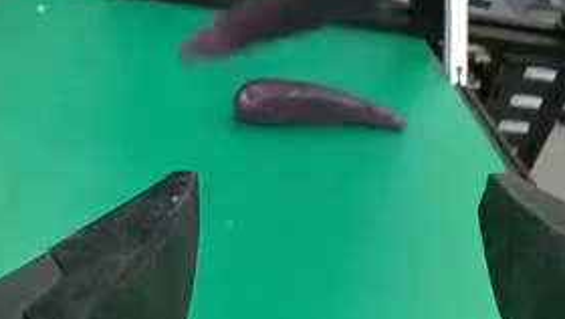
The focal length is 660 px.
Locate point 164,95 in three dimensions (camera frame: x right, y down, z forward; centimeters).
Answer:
(-10.7, -5.9, 59.5)

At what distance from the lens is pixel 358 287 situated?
0.456m

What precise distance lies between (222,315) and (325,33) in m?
0.447

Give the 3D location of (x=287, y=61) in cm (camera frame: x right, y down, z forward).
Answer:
(0.6, -10.6, 69.8)

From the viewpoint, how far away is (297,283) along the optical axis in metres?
0.448

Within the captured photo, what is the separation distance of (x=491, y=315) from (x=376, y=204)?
0.122 meters

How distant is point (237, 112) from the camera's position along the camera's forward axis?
0.586 m

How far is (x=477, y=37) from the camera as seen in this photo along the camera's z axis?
0.833 metres

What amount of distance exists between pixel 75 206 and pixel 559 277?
0.419m

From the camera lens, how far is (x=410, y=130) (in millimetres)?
632

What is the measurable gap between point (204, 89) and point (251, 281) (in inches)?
9.28

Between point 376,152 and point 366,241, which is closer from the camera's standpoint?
point 366,241

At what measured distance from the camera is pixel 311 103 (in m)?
0.595

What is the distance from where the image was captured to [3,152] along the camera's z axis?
0.490 metres

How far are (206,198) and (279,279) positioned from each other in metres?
0.089

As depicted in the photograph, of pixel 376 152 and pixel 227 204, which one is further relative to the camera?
pixel 376 152

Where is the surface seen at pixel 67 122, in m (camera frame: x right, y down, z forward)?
(-0.175, -0.031, 0.535)

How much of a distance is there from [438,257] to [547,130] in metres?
0.510

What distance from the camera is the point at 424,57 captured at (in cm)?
77.2

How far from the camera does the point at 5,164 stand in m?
0.480
